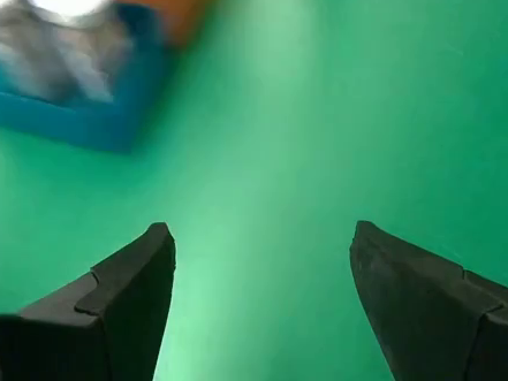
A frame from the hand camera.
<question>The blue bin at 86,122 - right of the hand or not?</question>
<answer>no</answer>
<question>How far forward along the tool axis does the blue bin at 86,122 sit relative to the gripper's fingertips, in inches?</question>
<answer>about 7.2in</answer>
